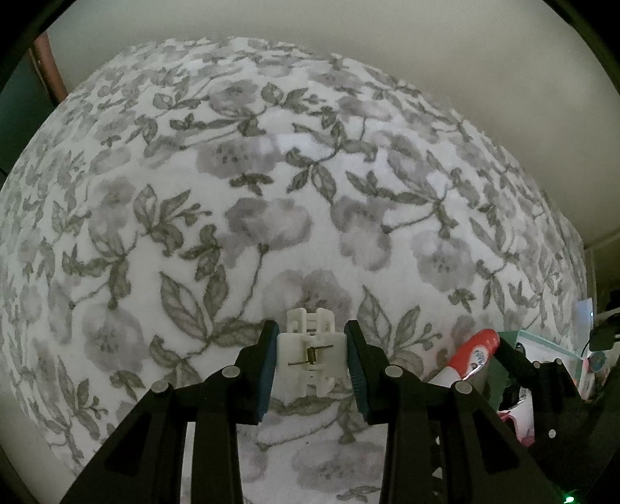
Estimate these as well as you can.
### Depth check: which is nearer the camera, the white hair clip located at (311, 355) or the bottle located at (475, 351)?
the white hair clip

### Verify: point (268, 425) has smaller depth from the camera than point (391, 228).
yes

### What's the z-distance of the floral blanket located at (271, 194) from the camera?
18.6 centimeters

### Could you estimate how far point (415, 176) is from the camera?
21.2 centimeters

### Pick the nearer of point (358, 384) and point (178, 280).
point (358, 384)

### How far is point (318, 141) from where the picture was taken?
20.4 centimeters

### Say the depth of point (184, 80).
22.1 centimeters

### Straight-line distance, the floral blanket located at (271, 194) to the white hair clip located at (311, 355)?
13.1 centimeters

